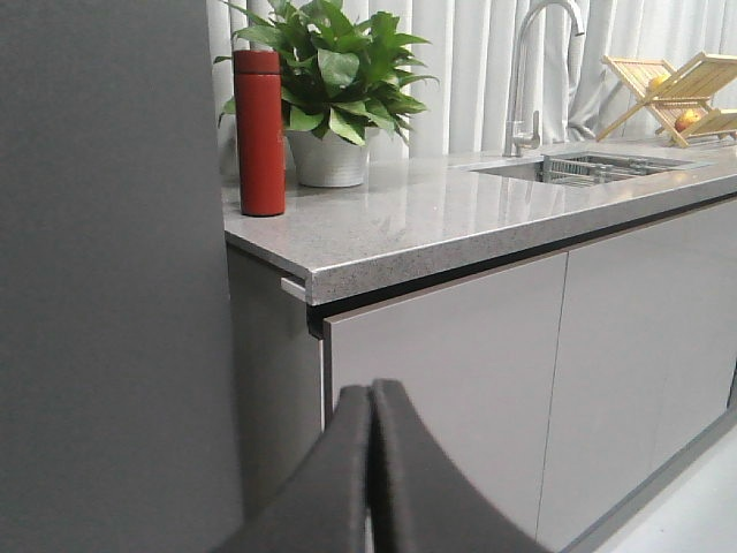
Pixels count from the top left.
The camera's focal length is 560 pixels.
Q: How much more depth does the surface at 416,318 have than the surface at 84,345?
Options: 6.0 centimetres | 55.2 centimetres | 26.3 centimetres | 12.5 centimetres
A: 26.3 centimetres
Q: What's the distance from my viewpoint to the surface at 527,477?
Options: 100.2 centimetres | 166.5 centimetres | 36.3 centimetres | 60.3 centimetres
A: 100.2 centimetres
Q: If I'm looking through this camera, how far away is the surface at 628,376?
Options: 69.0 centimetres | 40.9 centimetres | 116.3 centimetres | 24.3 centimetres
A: 116.3 centimetres
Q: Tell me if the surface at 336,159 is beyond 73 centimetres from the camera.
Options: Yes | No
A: Yes
